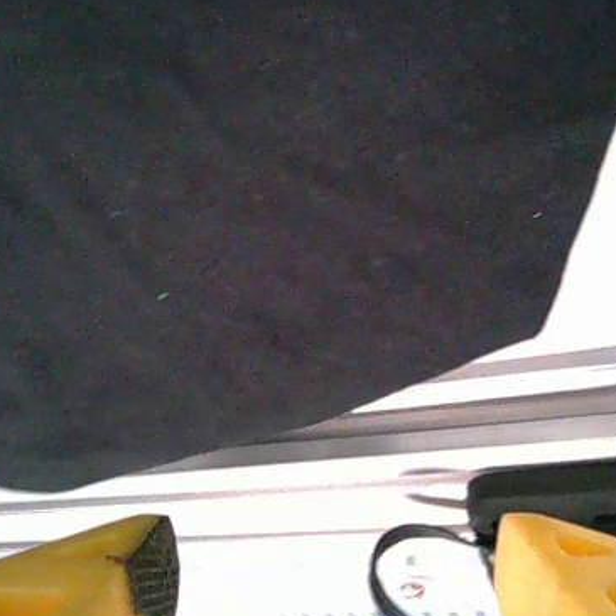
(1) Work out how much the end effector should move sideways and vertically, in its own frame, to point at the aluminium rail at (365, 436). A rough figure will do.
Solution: The alignment correction needed for the aluminium rail at (365, 436) in gripper coordinates is 1 cm right and 5 cm down.
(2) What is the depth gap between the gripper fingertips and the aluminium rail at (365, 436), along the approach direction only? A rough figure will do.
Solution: The axial distance from the jaws to the aluminium rail at (365, 436) is 9 cm.
